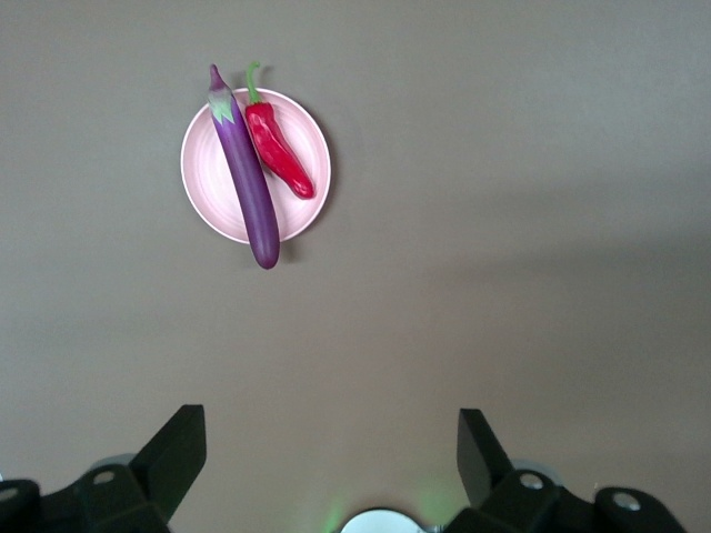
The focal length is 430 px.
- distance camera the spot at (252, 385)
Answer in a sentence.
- It's roughly 66.2 centimeters from the lens.
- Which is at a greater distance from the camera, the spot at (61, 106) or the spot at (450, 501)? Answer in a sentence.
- The spot at (450, 501) is the more distant one.
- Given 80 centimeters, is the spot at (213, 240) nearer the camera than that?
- Yes.
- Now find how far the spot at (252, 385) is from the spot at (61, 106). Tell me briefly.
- 47.2 centimeters
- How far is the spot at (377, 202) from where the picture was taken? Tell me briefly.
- About 58.0 centimeters.
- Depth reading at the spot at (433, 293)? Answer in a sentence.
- The depth is 60.7 centimeters.
